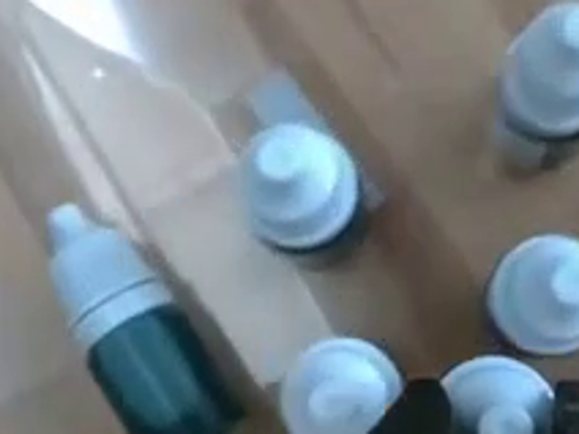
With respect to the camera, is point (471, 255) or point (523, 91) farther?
point (471, 255)

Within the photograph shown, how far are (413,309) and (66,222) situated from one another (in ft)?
0.21

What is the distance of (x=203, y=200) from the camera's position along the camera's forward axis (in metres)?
0.17

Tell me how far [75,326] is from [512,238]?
0.262 ft

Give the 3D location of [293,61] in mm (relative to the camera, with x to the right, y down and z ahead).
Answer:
(2, -30, 176)

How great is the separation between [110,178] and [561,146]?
8.6 cm

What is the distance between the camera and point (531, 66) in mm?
133

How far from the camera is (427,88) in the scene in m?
0.17

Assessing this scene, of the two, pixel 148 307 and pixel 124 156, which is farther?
pixel 124 156

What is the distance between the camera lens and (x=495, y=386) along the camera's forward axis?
107 mm

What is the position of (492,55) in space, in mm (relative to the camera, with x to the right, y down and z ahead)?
(40, -31, 171)

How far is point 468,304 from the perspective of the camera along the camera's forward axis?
0.16 metres

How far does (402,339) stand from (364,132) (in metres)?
0.04

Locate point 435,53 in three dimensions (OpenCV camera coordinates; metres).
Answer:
(0.029, -0.032, 0.173)

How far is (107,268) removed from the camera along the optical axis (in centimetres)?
15.7

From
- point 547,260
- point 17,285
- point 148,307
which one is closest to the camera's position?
point 547,260

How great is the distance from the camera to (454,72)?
0.17m

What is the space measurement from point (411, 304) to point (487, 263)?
0.054 feet

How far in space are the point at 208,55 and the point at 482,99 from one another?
0.05 meters

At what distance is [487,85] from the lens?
6.69 inches

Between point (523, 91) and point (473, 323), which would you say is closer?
point (523, 91)

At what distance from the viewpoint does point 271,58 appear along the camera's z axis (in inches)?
6.97

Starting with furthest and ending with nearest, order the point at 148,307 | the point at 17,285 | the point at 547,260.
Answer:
1. the point at 17,285
2. the point at 148,307
3. the point at 547,260
